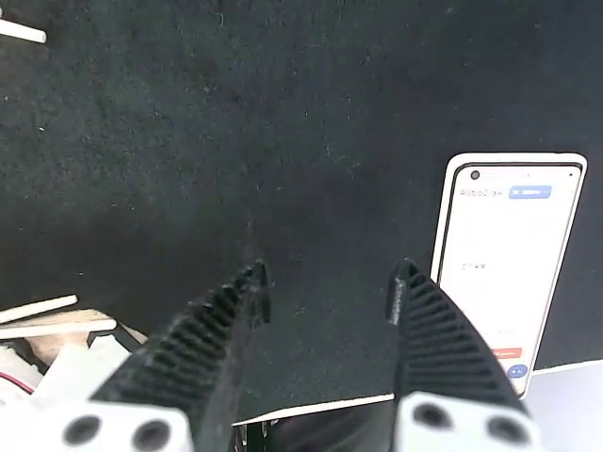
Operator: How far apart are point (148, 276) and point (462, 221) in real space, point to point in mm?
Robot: Looks like 184 millimeters.
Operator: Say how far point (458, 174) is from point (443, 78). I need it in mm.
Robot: Approximately 54 millimeters.
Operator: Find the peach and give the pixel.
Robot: I can't find the peach in this picture.
